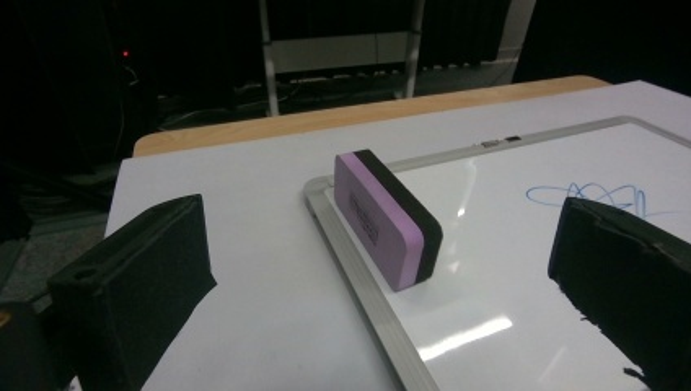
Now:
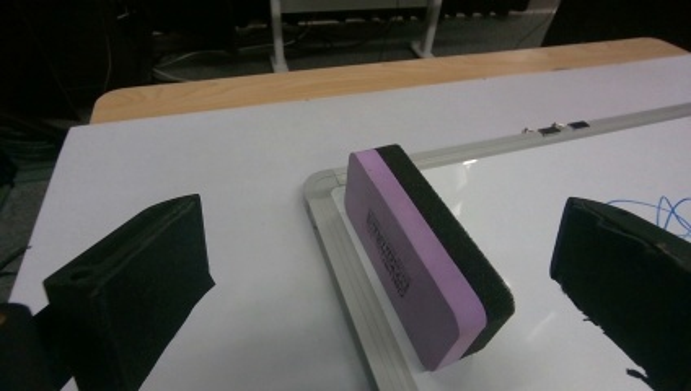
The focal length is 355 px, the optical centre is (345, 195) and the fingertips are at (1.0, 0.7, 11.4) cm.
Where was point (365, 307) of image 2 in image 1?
[351, 258]
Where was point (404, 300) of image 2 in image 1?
[376, 246]
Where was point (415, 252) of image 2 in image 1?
[379, 207]
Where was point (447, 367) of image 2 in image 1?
[408, 289]
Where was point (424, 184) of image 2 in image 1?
[386, 170]
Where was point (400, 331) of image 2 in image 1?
[375, 271]
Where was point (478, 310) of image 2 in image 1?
[417, 233]
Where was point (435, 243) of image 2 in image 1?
[392, 201]
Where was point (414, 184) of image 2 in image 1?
[379, 170]
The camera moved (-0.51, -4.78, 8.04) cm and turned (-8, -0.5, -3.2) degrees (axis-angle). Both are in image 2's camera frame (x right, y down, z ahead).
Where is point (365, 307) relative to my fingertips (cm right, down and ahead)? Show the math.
Same point in image 1: (351, 258)
Lens distortion: small
With the camera's turn undone = (351, 258) rotated by (8, 0.5, 3.2) degrees = (352, 208)
Shift in y = 208 - 307 = -99 px
Pixels from centre = 208 - 195 = 13 px
Depth = (focal length * move down - pixels from centre * move ahead) / shift = (355 * (-4.78) - 13 * 8.04) / (-99) = (-1696.9 - 104.52) / (-99) = -1801.42 / (-99) = 18.2 cm
Right of the camera = (x - centre x) * depth / focal length = (365 - 345) * 18.2 / 355 = 1.0 cm
Down from the camera = (y - centre y) * depth / focal length = (307 - 195) * 18.2 / 355 = 5.7 cm
Offset = (right, down, depth) - fingertips = (1.0, 5.7, 18.2) - (1.0, 0.7, 11.4) = (0.0, 5.0, 6.8) cm
Would the fingertips close on that exact spot? no
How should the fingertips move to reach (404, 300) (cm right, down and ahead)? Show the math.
Same point in image 1: (376, 246)
Lens distortion: small
With the camera's turn undone = (376, 246) rotated by (8, 0.5, 3.2) degrees = (377, 198)
Shift in y = 198 - 300 = -102 px
Pixels from centre = 198 - 195 = 3 px
Depth = (focal length * move down - pixels from centre * move ahead) / shift = (355 * (-4.78) - 3 * 8.04) / (-102) = (-1696.9 - 24.12) / (-102) = -1721.02 / (-102) = 16.9 cm
Right of the camera = (x - centre x) * depth / focal length = (404 - 345) * 16.9 / 355 = 2.8 cm
Down from the camera = (y - centre y) * depth / focal length = (300 - 195) * 16.9 / 355 = 5.0 cm
Offset = (right, down, depth) - fingertips = (2.8, 5.0, 16.9) - (1.0, 0.7, 11.4) = (1.8, 4.3, 5.5) cm
Would the fingertips close on that exact spot? no
